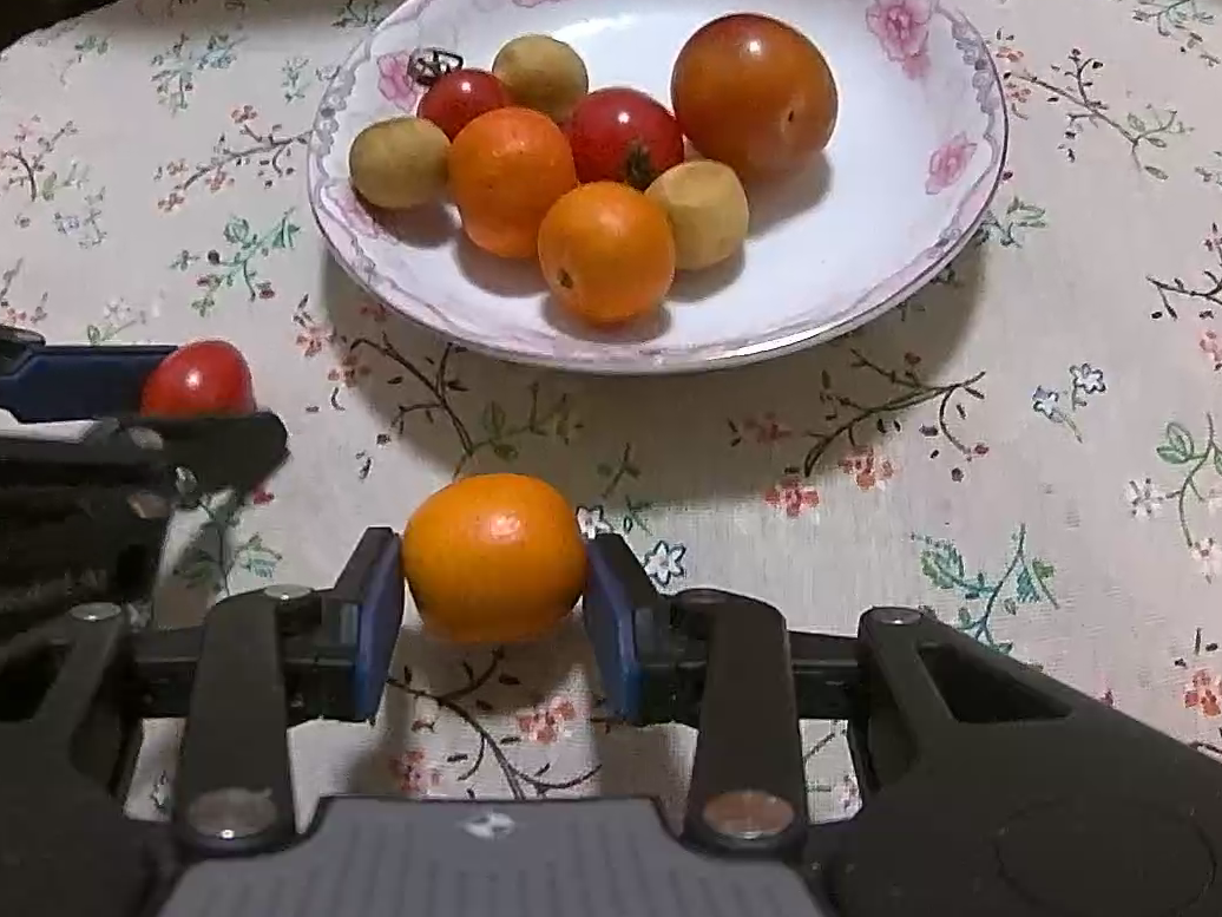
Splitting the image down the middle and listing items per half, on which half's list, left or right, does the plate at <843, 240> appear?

right

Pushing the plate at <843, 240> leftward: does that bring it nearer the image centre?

yes

